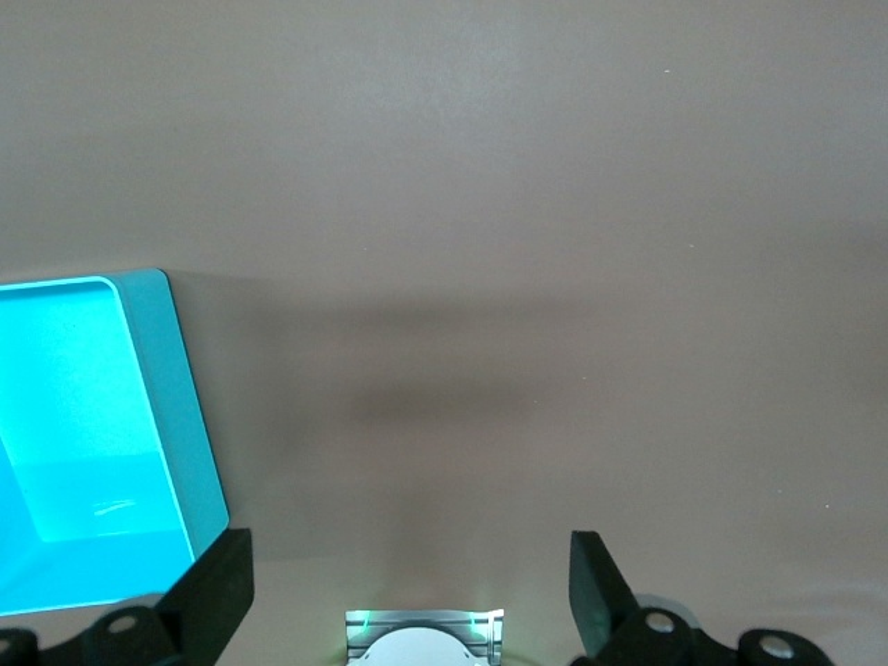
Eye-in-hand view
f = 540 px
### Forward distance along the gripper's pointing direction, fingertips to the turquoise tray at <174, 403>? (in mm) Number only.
353

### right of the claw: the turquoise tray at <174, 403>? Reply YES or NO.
NO

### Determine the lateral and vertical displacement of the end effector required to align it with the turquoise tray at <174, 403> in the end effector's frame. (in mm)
256 to the left; 31 down

